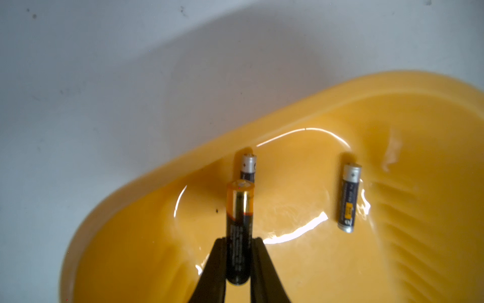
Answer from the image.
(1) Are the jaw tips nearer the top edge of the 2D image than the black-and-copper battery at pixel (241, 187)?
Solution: No.
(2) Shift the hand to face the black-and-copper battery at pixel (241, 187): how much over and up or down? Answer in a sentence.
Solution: The gripper is lined up with the black-and-copper battery at pixel (241, 187) once it moves 0.0 cm to the right and 3.6 cm up.
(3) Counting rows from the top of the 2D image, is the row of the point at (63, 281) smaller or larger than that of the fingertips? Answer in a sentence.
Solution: The row number is larger for the point at (63, 281).
